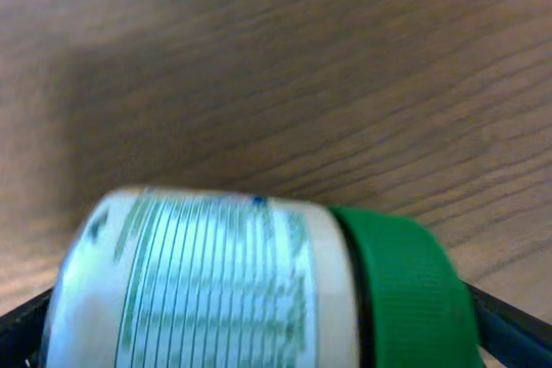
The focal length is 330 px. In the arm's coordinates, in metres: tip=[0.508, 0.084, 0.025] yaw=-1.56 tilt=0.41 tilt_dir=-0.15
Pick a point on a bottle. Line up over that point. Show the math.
Bottle: at (212, 279)
Going straight down, the gripper lands at: (241, 304)
Offset right in the image ≈ -0.007 m
Offset up in the image ≈ 0.016 m
Image right, in the arm's axes = (cos(yaw), sin(yaw)) = (cos(-1.56), sin(-1.56)) = (0.011, -1.000)
Image up, in the arm's axes = (-sin(yaw), cos(yaw)) = (1.000, 0.011)
Move = offset right × image right + offset up × image up = -0.007 × (0.011, -1.000) + 0.016 × (1.000, 0.011) = (0.016, 0.007) m
New position = tip + move = (0.508, 0.084) + (0.016, 0.007) = (0.524, 0.091) m
Distance to move = √(0.016² + 0.007²) = 0.017 m
Lined up before the move (within 0.02 m)? 0.017 < 0.02, so yes
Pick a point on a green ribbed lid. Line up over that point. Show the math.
Green ribbed lid: at (423, 315)
Going straight down, the gripper lands at: (241, 304)
Offset right in the image ≈ 0.036 m
Offset up in the image ≈ 0.009 m, after correcting for the viewing angle (in raw pixels, the point is below the landing spot)
Image right, in the arm's axes = (cos(yaw), sin(yaw)) = (cos(-1.56), sin(-1.56)) = (0.011, -1.000)
Image up, in the arm's axes = (-sin(yaw), cos(yaw)) = (1.000, 0.011)
Move = offset right × image right + offset up × image up = 0.036 × (0.011, -1.000) + 0.009 × (1.000, 0.011) = (0.009, -0.036) m
New position = tip + move = (0.508, 0.084) + (0.009, -0.036) = (0.517, 0.048) m
Distance to move = √(0.009² + (-0.036)²) = 0.037 m
Lined up before the move (within 0.02 m)? 0.037 ≥ 0.02, so no
